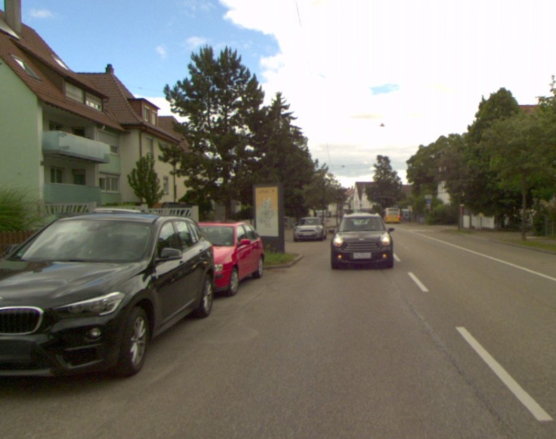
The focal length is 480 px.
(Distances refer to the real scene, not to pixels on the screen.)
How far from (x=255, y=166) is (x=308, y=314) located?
23.9m

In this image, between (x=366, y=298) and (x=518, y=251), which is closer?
(x=366, y=298)

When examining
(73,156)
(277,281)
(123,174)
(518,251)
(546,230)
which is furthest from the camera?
(123,174)

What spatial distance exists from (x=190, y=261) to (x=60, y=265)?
158 centimetres

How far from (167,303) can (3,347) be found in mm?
1831

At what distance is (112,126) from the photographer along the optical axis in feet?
113

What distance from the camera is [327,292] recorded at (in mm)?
10249

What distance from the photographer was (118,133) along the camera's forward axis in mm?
36800

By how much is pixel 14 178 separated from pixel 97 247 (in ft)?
78.9

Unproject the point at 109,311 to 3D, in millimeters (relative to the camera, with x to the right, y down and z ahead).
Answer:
(-1499, 853, 4780)

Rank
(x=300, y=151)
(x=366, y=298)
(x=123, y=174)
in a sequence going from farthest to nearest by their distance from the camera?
(x=300, y=151), (x=123, y=174), (x=366, y=298)

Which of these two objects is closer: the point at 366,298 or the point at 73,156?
the point at 366,298

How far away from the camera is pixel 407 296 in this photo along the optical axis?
9628mm

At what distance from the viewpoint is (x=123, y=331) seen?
488cm

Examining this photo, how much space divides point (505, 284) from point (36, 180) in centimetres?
2427

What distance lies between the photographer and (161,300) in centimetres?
579

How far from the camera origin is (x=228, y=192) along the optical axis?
103 feet

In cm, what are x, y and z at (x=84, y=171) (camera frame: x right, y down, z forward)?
(-1201, -311, 3348)

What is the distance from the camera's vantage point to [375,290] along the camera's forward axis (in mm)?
10447

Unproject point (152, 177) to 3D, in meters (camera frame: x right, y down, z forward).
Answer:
(-8.50, -2.97, 36.16)

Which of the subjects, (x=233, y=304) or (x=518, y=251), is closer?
(x=233, y=304)

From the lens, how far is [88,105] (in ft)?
111

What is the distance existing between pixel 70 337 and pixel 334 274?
30.2 ft
